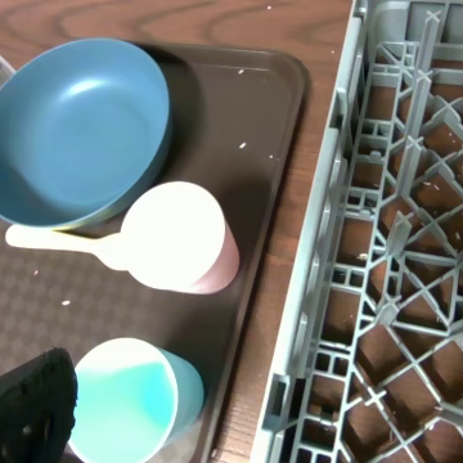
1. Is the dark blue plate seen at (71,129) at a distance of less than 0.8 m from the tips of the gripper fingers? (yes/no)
Yes.
